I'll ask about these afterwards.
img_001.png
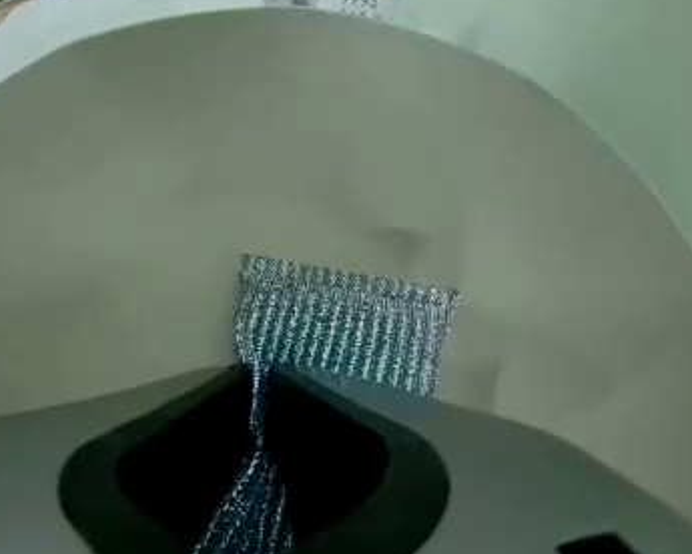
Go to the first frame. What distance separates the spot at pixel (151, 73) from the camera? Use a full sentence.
The spot at pixel (151, 73) sits 0.104 metres from the camera.
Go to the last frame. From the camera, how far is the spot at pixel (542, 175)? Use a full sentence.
The photo places the spot at pixel (542, 175) at a depth of 0.130 metres.
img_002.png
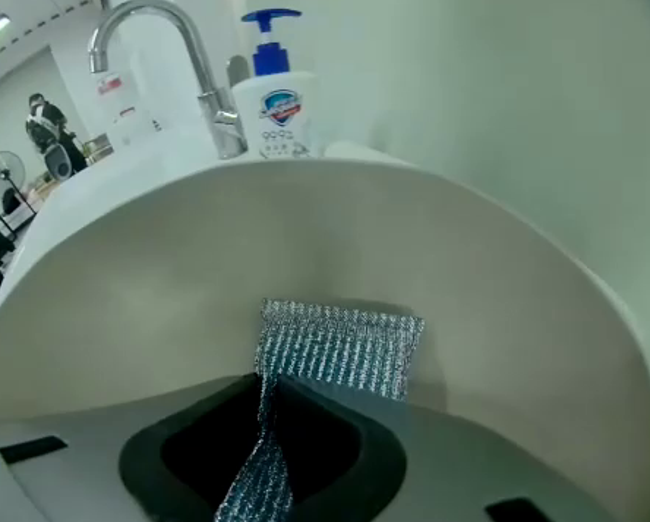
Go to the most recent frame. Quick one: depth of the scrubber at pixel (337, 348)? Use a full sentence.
From the lens, the scrubber at pixel (337, 348) is about 0.122 metres away.
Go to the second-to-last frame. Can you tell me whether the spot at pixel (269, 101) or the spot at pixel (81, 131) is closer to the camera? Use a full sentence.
Between the spot at pixel (81, 131) and the spot at pixel (269, 101), the nearer to the camera turns out to be the spot at pixel (81, 131).
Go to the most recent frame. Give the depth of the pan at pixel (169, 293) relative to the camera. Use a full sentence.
The distance from the camera to the pan at pixel (169, 293) is 0.114 metres.
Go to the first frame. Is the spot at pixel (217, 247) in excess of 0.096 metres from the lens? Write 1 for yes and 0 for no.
1
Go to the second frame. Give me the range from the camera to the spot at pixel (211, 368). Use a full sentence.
The distance from the camera to the spot at pixel (211, 368) is 0.121 metres.
